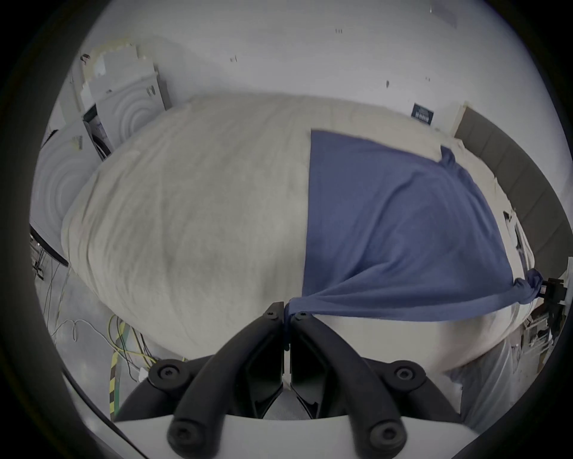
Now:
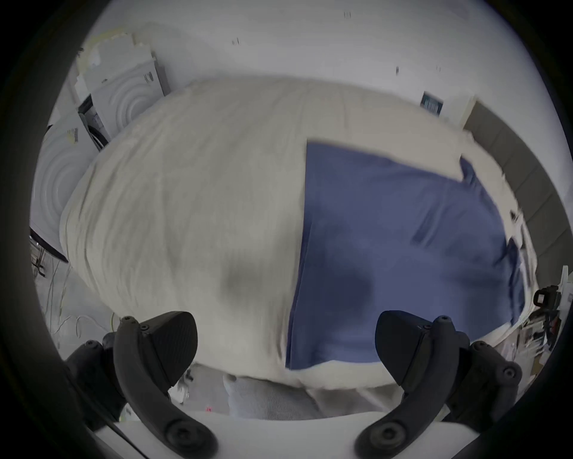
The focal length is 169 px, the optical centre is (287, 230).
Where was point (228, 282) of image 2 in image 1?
[217, 279]
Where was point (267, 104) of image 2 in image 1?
[262, 119]
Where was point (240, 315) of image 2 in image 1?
[227, 309]
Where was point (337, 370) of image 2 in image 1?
hidden
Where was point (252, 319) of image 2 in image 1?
[237, 314]
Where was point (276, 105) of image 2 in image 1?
[269, 121]
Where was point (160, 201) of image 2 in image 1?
[160, 208]
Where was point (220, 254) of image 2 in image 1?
[211, 254]
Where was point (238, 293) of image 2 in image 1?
[226, 289]
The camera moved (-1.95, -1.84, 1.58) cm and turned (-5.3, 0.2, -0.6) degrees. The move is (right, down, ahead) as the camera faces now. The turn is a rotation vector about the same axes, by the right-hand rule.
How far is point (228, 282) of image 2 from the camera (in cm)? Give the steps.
In image 1: (217, 279)
Lens distortion: small
Corrected for the turn = (217, 279) rotated by (5.3, -0.2, 0.6) degrees = (217, 262)
Disparity in y = 262 − 282 = -20 px
Pixels from centre = 262 − 230 = 32 px
Depth = (focal length × move down − pixels from centre × move ahead) / disparity = (169 × (-1.84) − 32 × 1.58) / (-20) = (-310.96 − 50.56) / (-20) = -361.52 / (-20) = 18.1 cm
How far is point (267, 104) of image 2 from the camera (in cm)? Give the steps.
In image 1: (262, 119)
Lens distortion: too large to triangulate
Estimated depth ≈ 40.9 cm
